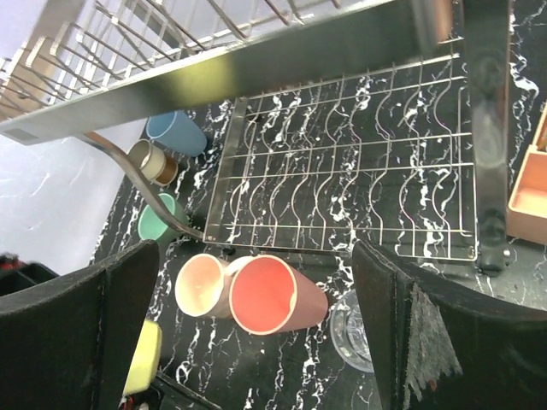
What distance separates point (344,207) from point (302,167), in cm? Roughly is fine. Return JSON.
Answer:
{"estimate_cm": 11}
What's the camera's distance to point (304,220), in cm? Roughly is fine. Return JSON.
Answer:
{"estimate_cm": 53}
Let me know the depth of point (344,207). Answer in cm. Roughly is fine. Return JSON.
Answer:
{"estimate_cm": 50}
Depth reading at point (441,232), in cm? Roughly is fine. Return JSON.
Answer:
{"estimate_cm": 42}
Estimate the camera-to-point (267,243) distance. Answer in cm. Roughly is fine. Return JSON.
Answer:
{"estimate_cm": 55}
